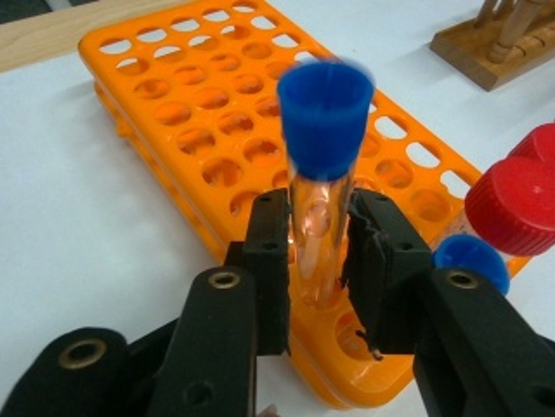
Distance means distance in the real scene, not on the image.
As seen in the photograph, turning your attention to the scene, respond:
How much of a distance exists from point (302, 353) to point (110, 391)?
0.098 meters

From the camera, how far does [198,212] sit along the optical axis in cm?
16.6

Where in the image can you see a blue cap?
(325, 117)

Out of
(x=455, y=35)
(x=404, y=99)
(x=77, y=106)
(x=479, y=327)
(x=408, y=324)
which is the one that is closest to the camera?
(x=479, y=327)

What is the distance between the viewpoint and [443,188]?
0.177 meters

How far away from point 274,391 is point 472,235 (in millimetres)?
126

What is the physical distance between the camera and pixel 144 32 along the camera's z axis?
0.765 feet

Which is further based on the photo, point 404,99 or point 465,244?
point 404,99

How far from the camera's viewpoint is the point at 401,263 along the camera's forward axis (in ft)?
0.241

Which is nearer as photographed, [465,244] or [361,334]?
[465,244]

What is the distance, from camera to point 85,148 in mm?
234

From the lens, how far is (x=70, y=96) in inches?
10.19

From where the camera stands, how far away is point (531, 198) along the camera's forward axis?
0.255 feet

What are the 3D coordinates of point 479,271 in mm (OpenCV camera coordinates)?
(41, 13, 75)

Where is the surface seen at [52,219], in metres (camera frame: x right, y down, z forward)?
(-0.122, 0.006, 0.205)

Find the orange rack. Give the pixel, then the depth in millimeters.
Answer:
(176, 87), 200 millimeters

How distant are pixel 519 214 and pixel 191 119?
153mm

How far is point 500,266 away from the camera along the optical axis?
0.236 feet

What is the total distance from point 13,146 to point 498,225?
0.260 m
